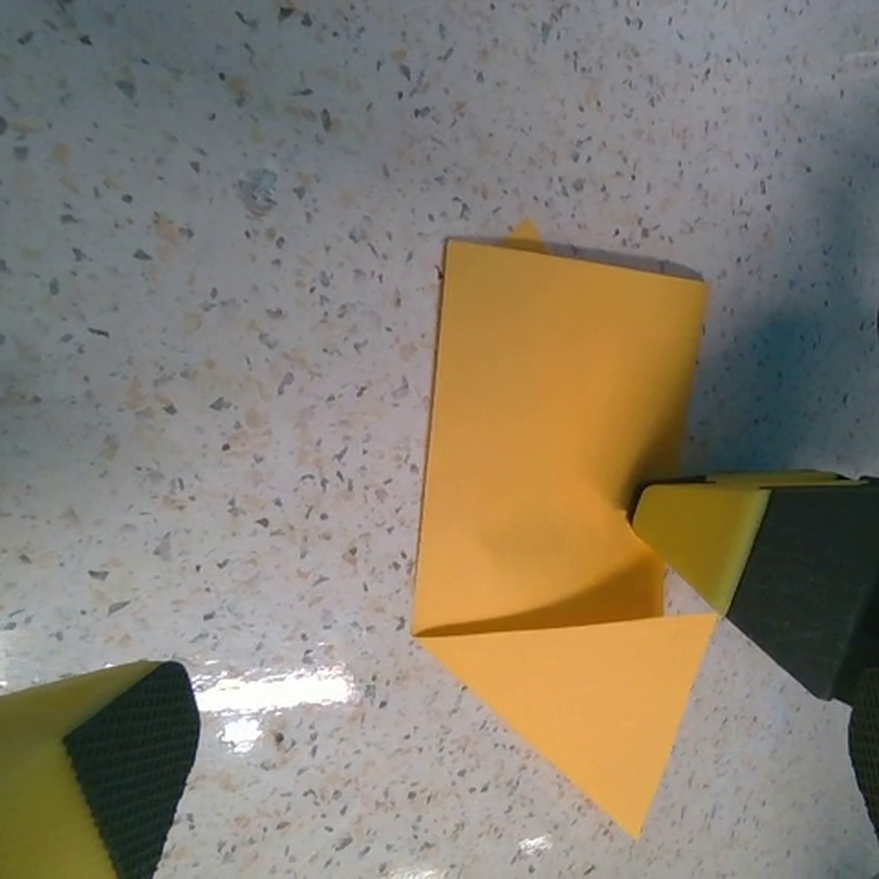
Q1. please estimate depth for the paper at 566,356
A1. I'd say 0.193 meters.

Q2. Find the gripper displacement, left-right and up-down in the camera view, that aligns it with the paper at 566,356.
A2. Correction is 0.012 meters to the right and 0.005 meters up.

